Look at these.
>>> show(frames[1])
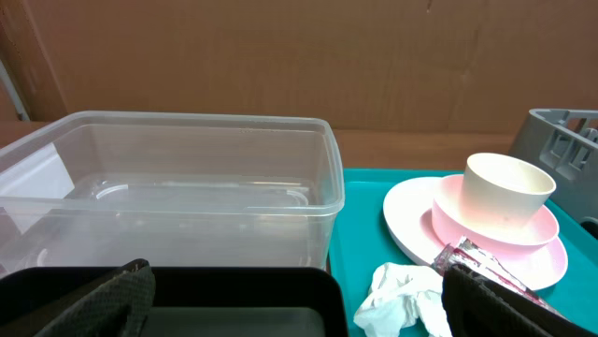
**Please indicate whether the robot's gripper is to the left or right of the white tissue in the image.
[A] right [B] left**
B

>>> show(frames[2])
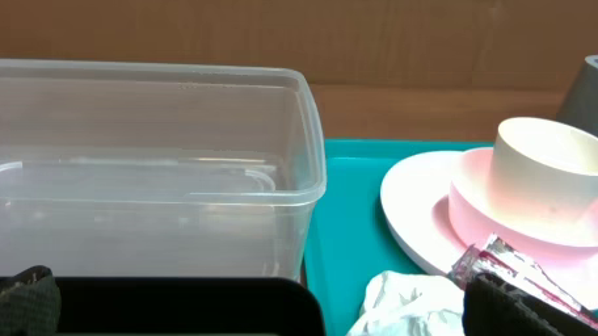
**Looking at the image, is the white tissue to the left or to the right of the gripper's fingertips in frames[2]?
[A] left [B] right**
B

